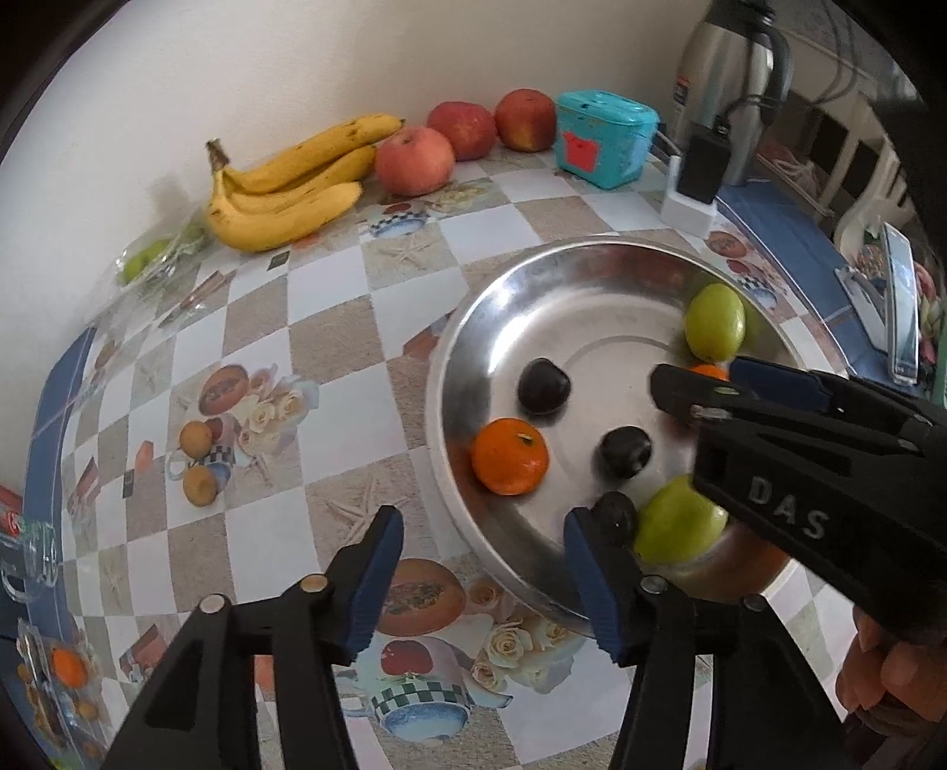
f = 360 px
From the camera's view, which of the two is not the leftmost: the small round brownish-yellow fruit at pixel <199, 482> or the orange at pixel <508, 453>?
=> the orange
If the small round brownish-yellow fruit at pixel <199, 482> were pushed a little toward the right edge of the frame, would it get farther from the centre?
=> no
